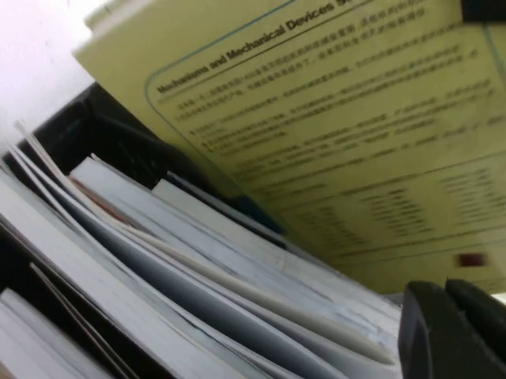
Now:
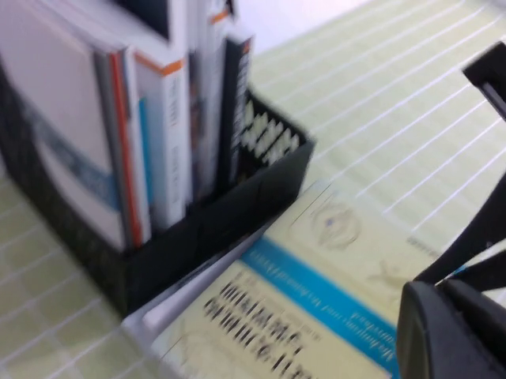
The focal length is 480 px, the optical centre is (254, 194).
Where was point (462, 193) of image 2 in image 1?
out of view
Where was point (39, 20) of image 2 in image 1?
out of view
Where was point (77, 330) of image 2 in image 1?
out of view
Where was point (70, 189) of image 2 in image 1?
out of view
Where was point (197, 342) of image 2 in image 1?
out of view
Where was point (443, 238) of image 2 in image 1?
out of view
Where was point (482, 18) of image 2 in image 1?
out of view
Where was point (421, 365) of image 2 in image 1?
on the gripper
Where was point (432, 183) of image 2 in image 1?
out of view
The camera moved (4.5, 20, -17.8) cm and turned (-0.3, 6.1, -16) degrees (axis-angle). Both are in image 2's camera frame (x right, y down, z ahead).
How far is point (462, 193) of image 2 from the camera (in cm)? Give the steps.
In image 1: out of view, so can't triangulate
Estimated depth ~ 64.3 cm
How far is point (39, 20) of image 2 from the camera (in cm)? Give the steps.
In image 1: out of view, so can't triangulate
Estimated depth ~ 30.8 cm
